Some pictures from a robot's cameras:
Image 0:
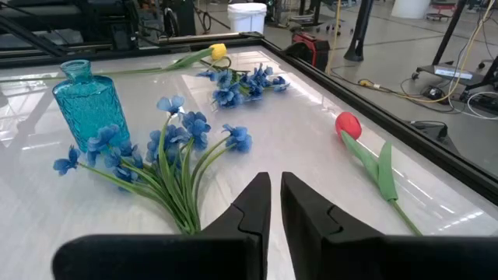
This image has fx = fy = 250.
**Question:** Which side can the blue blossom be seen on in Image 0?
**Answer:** left

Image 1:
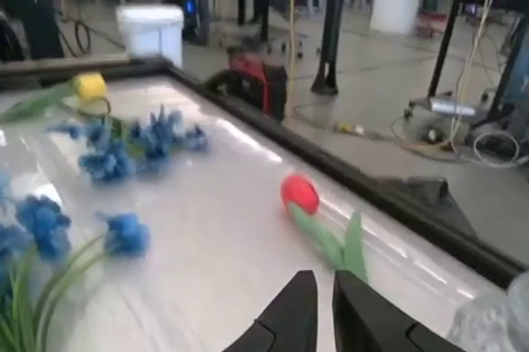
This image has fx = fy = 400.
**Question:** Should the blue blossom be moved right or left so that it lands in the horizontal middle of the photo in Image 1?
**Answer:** right

